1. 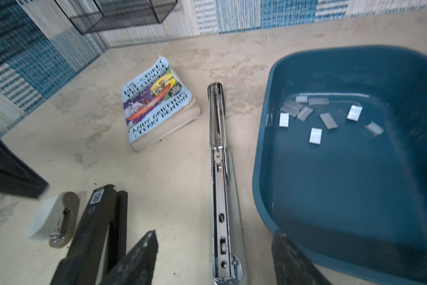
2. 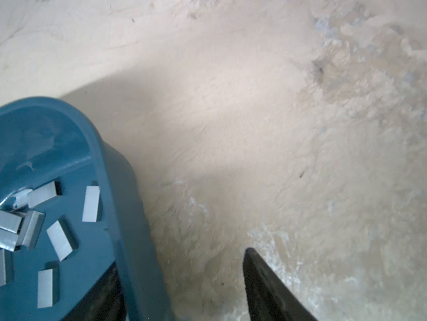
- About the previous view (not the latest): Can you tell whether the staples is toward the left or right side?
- right
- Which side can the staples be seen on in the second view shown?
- left
